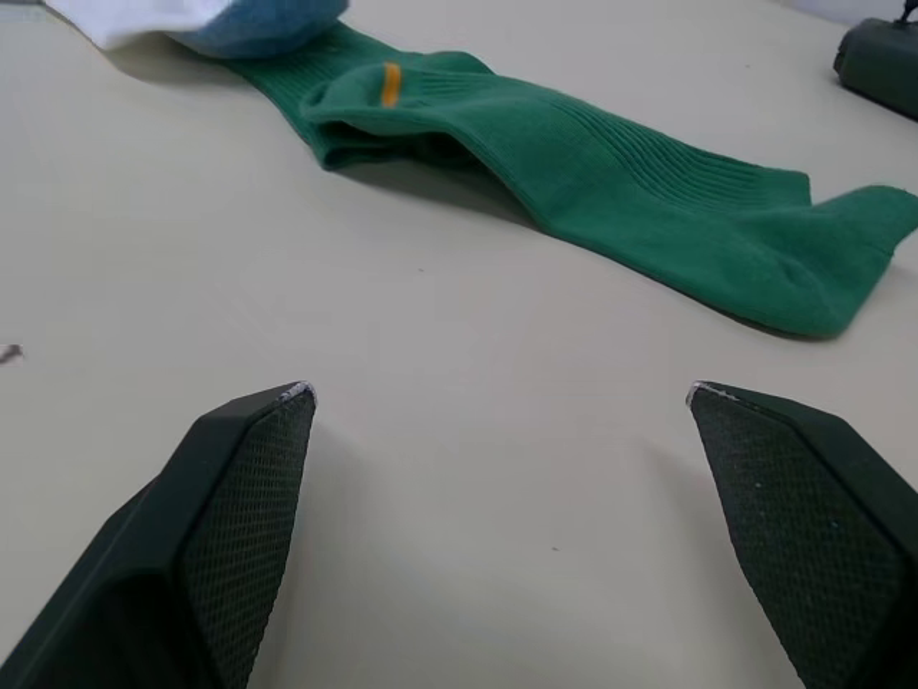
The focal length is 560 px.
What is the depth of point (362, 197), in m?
0.184
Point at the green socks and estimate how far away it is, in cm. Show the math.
Pixel: (574, 165)
Edge pixels: (239, 74), (882, 274)
Size in the image = √((882 − 239)² + (274 − 74)²) = 673 px
Physical size ≈ 24.3 cm
Depth = focal length × physical size / size in the image = 560 × 24.3 / 673 = 20.2 cm
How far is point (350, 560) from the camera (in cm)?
9.7
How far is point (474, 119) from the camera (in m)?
0.166
